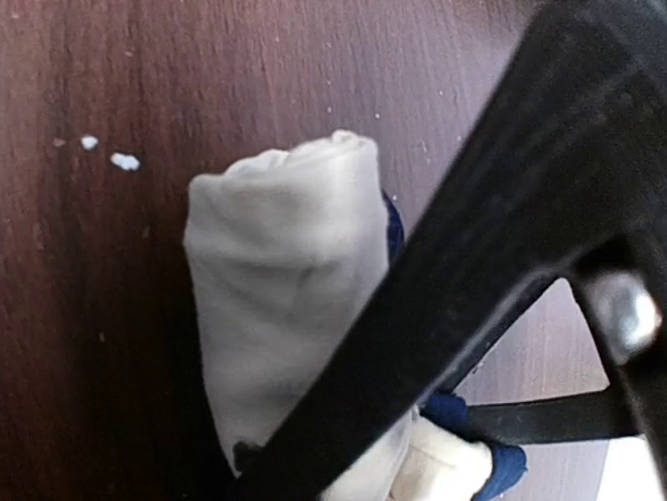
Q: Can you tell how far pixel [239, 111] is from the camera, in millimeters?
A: 85mm
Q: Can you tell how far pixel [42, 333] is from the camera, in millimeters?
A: 59mm
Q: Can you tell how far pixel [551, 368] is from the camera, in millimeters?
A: 239mm
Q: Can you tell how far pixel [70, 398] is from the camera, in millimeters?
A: 62mm
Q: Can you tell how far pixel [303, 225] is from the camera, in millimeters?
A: 62mm
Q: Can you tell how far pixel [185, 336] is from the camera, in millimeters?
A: 78mm
